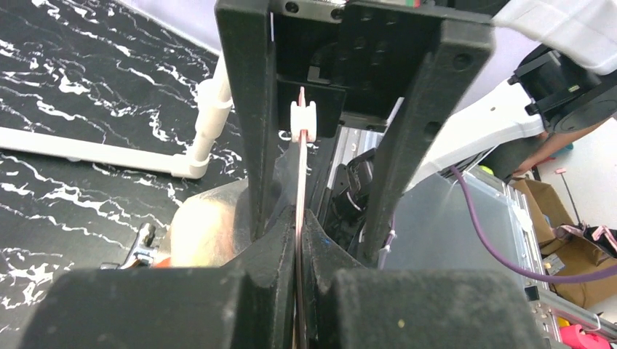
In this photo, of the white slider @ (302, 121) and the spot at (474, 92), the one closer to the camera is the white slider @ (302, 121).
The camera's distance to the spot at (281, 260) comes out to 86 millimeters.
The camera sees the spot at (84, 123) at a depth of 466 millimeters.
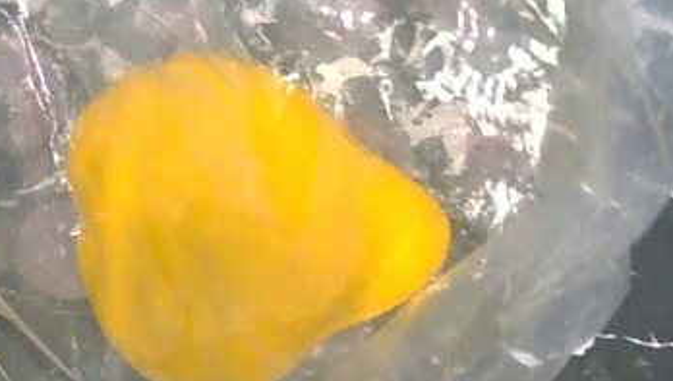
The camera's distance to the yellow lemon @ (246, 223) comes out to 195 millimeters.
The camera sees the spot at (343, 298) at a depth of 201 millimeters.
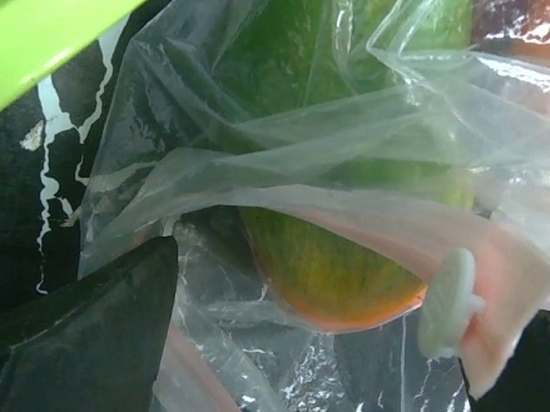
The camera's distance to the green fruit @ (321, 59) comes out to 113 millimeters.
The camera sees the spot at (356, 336) at a depth of 220 millimeters.
